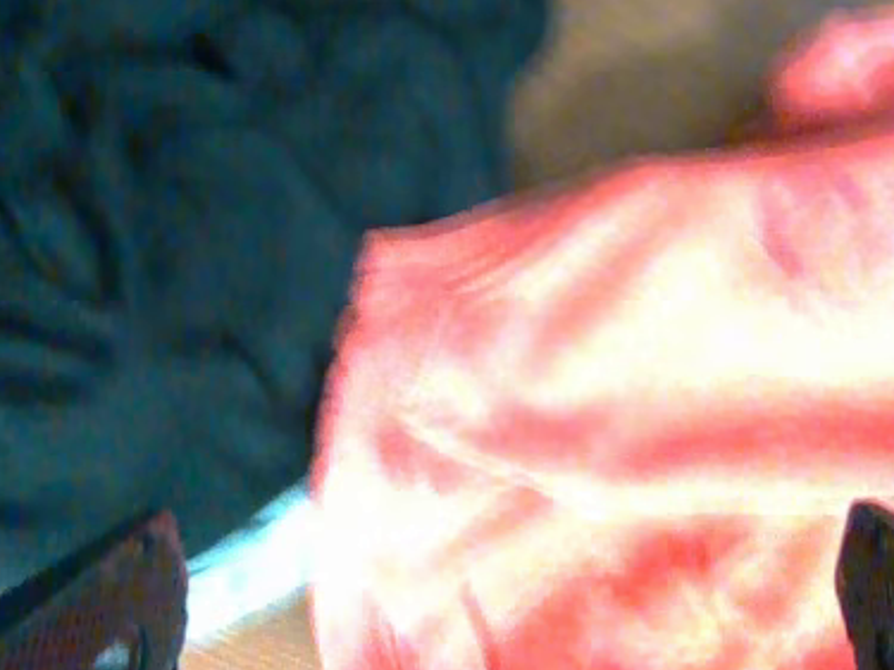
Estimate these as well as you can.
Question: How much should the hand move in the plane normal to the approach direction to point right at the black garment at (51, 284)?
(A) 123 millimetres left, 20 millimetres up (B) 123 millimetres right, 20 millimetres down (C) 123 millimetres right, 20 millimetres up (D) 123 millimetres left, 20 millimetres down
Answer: (D)

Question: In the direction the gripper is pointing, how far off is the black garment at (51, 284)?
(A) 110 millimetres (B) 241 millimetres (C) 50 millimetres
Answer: (A)

